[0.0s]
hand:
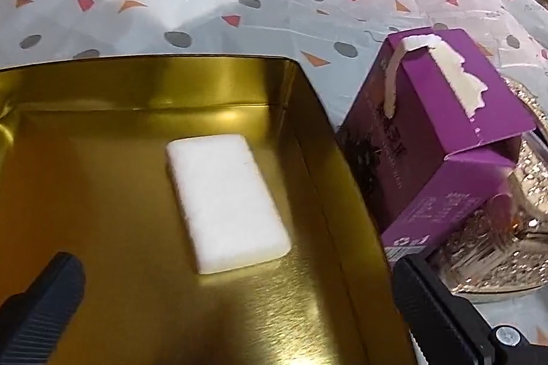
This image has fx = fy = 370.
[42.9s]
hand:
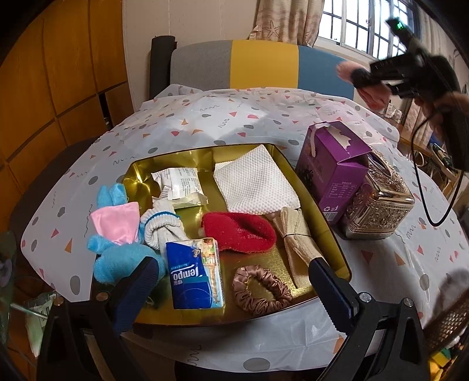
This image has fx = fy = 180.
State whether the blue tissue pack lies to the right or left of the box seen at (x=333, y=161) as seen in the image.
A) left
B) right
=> A)
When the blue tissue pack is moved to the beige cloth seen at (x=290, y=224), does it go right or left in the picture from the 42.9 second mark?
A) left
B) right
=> B)
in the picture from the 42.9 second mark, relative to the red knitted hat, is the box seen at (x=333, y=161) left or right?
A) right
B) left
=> A)
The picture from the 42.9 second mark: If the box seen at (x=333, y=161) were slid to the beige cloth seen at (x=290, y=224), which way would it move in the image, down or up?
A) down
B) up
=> A)
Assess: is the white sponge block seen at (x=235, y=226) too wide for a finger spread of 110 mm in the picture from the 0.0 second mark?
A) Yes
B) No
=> B)
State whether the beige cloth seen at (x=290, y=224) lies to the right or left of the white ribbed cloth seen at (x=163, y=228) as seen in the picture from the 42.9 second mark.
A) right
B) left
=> A)
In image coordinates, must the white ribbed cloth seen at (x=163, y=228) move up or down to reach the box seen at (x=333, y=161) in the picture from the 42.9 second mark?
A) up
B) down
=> A)
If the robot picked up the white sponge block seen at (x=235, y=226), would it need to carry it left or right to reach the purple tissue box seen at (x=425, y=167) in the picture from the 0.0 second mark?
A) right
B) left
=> A)
